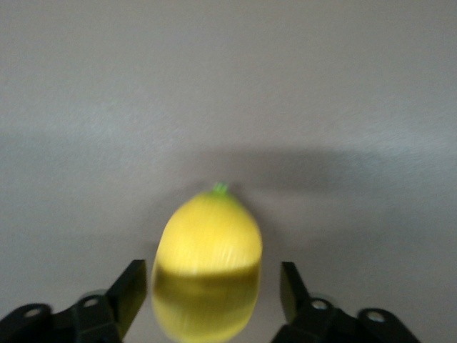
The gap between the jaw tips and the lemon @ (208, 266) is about 2 centimeters.
